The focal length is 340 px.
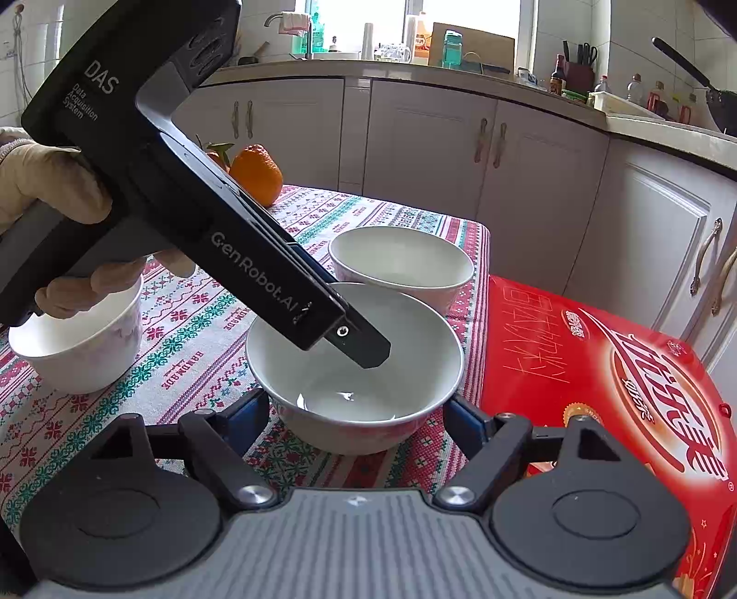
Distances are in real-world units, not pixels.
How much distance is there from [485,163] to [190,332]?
0.98m

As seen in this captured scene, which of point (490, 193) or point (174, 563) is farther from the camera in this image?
point (490, 193)

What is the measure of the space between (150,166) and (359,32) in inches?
66.63

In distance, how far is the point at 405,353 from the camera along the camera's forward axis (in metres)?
0.19

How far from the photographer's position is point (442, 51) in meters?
1.05

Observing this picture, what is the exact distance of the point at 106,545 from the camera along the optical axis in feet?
0.11

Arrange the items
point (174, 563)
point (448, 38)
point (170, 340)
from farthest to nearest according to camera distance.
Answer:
1. point (448, 38)
2. point (170, 340)
3. point (174, 563)

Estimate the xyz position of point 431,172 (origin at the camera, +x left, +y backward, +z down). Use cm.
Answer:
(-23.6, -99.2, -45.3)

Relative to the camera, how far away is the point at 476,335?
0.27 meters

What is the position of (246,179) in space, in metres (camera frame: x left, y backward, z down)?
(0.153, -0.434, -0.191)

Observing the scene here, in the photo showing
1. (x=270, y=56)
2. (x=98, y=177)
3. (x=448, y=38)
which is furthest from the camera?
(x=270, y=56)

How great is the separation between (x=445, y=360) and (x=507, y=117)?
0.98 m

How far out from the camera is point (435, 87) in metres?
0.83

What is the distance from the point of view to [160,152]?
0.08 metres

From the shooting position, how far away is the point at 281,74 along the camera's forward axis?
89.8cm

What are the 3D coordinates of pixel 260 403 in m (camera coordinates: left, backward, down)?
(0.037, -0.126, 0.033)

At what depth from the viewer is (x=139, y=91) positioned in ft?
0.25

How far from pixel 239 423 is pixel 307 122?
1123 millimetres

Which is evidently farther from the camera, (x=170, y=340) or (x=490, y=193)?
(x=490, y=193)

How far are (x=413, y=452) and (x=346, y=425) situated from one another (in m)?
0.08

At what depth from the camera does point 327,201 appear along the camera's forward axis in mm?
516

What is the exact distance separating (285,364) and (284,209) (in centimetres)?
35.8

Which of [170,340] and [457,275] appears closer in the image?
[170,340]
